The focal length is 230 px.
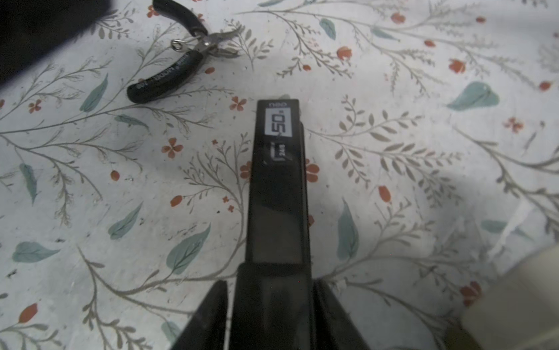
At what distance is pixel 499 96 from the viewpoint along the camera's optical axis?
0.152 m

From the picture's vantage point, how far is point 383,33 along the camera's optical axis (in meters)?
0.172

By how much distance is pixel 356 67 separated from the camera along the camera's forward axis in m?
0.164

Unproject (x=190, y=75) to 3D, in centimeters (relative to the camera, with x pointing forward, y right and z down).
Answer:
(16.9, -7.0, -7.3)

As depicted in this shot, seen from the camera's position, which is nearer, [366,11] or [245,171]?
[245,171]

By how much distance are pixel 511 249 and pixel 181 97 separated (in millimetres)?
221

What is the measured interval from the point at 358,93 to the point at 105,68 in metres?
0.204

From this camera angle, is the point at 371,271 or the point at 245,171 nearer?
the point at 371,271

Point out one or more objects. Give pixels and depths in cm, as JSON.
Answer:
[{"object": "stapler", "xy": [276, 192], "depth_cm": 9.5}]

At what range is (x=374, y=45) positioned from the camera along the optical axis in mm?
170

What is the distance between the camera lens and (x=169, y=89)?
0.537 feet

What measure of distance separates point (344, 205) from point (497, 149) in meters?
0.099

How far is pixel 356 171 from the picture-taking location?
142 millimetres

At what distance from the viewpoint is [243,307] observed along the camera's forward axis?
7.3cm

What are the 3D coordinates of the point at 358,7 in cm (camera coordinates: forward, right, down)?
(18.2, 6.4, -12.9)

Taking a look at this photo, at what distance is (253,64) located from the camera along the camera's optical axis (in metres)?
0.171

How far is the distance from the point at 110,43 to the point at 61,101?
6.0 centimetres

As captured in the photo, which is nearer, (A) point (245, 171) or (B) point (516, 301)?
(B) point (516, 301)
